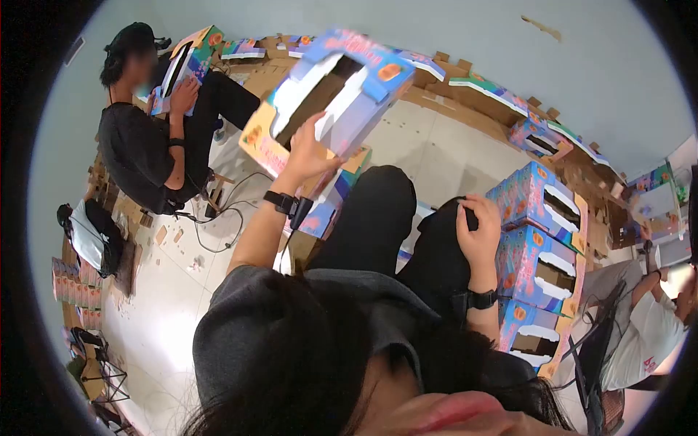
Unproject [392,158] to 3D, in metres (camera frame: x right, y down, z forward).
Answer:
(0.129, -0.293, 1.107)

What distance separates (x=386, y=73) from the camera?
0.407 m

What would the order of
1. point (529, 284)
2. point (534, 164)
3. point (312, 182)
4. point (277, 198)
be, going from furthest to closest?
point (534, 164) → point (529, 284) → point (312, 182) → point (277, 198)

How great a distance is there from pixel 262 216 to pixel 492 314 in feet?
1.515

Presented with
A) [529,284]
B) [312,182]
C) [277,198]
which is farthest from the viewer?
[529,284]

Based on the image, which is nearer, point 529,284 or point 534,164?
point 529,284

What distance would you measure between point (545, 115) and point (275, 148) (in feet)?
4.549

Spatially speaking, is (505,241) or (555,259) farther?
(505,241)

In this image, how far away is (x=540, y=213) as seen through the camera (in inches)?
23.89

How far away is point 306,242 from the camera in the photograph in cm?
48.7

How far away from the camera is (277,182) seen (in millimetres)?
399

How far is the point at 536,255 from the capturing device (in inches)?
22.46

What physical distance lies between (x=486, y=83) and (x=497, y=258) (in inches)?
36.09

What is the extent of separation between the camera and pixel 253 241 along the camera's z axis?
1.135 ft

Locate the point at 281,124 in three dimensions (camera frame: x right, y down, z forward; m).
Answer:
(-0.198, -0.213, 0.459)

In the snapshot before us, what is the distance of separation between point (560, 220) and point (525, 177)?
0.723 feet

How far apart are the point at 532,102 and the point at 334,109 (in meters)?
1.158

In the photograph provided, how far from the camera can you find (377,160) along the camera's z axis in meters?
1.109

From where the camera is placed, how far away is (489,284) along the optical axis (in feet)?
1.129

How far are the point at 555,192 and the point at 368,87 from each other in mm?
779

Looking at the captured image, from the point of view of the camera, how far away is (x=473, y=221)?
361 millimetres

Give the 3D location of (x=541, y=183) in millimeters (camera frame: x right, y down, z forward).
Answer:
(646, -119, 629)

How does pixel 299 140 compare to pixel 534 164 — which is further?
pixel 534 164
